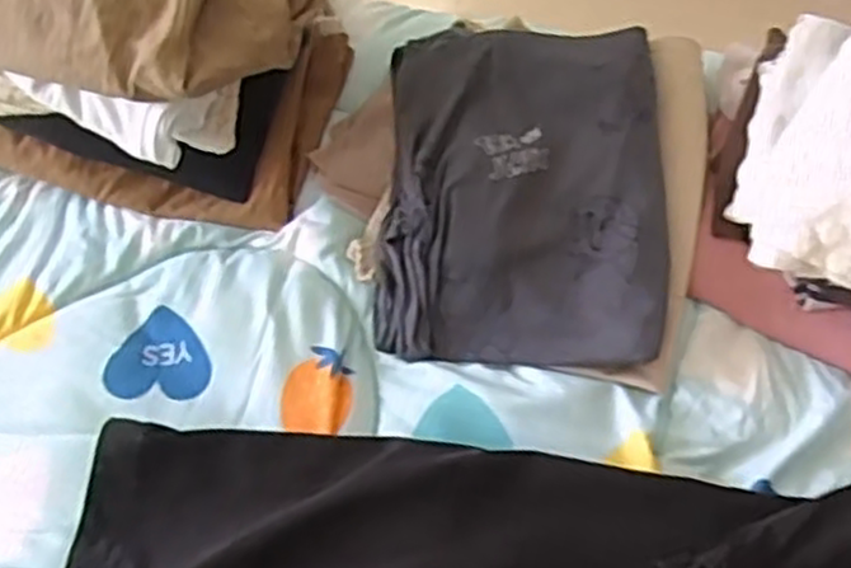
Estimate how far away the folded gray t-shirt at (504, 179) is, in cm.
79.2
